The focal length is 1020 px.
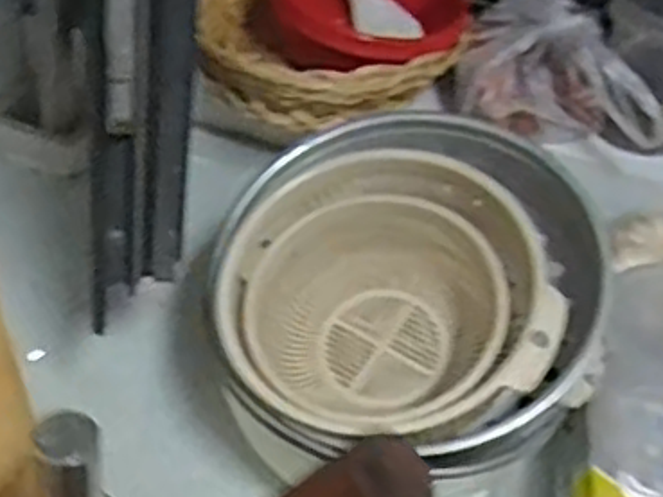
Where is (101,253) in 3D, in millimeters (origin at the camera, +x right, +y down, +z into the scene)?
(-150, 4, 658)

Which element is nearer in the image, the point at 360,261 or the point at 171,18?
the point at 171,18

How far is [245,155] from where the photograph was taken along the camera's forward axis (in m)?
1.036

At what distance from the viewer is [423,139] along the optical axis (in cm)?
75.4

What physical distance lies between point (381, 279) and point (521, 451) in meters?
0.161

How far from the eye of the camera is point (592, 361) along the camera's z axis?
0.650 metres

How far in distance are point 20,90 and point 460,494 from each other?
55.0 centimetres

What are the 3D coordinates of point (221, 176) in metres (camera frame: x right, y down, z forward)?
(-0.113, -0.074, 1.046)

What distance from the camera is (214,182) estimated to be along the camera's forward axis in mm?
1046

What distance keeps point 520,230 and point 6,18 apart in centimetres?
52.8

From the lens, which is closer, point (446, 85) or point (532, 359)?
point (532, 359)

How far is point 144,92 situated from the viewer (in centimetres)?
58.7

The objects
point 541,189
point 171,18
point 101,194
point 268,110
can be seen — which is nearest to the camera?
point 171,18

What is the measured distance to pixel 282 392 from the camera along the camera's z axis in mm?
641

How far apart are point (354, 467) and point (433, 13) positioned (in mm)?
771

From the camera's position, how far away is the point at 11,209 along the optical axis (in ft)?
3.286

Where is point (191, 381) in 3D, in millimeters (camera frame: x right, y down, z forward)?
(-115, 109, 829)

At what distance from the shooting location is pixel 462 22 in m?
0.954

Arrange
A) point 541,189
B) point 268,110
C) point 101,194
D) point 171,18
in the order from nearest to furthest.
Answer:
1. point 171,18
2. point 101,194
3. point 541,189
4. point 268,110

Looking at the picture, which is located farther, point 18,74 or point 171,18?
point 18,74

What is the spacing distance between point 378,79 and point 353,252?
18.6 cm

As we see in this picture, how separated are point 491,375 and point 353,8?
46.1 centimetres

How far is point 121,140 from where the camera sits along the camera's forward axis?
0.612 metres
